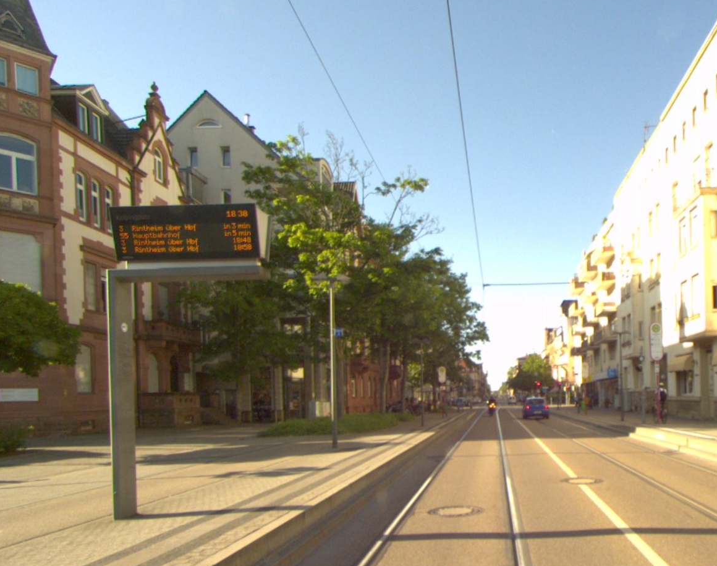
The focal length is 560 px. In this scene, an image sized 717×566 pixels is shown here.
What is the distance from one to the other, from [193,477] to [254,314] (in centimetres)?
2254

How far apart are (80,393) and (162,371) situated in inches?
232

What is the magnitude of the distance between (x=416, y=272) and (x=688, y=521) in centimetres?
1592

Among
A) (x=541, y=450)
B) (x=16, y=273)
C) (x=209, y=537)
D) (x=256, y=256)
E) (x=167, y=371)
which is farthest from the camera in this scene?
(x=167, y=371)

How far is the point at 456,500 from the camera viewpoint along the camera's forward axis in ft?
27.8

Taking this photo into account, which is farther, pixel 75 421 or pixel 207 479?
pixel 75 421

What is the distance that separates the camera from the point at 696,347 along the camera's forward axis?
87.5ft

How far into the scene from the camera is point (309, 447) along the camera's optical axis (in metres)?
17.4

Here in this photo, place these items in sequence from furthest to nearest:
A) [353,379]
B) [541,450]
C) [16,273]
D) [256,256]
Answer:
1. [353,379]
2. [16,273]
3. [541,450]
4. [256,256]

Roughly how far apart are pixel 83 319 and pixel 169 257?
24.2m

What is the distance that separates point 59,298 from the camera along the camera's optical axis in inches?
1096

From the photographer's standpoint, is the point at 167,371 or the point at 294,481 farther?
the point at 167,371

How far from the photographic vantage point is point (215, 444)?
21.3m

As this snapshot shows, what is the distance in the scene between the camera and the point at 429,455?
1522 cm

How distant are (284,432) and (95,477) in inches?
390

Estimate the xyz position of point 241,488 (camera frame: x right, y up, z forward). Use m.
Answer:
(-1.87, -3.39, 9.54)

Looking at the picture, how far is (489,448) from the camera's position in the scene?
16.6m

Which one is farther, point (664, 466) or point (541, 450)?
point (541, 450)

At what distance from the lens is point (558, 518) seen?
672 centimetres

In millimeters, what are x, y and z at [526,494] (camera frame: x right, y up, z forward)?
(2756, -3427, 8541)

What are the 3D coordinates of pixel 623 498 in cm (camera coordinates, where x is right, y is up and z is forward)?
(409, -327, 768)

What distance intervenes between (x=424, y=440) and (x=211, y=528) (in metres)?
11.1

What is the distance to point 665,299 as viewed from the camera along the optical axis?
32409mm
